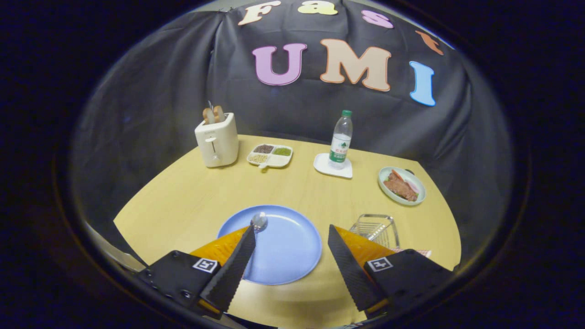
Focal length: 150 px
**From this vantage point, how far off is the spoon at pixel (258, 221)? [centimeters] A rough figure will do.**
30 cm.

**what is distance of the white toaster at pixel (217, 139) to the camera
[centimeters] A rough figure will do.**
42 cm.

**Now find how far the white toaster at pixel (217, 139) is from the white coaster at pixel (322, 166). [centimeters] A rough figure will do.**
37 cm.

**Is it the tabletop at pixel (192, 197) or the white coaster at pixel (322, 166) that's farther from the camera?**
The white coaster.

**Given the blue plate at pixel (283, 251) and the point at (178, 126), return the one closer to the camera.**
The blue plate at pixel (283, 251).

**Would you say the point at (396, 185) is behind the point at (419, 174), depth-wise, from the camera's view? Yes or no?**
No.

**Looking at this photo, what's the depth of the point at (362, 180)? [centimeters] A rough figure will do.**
47 cm.

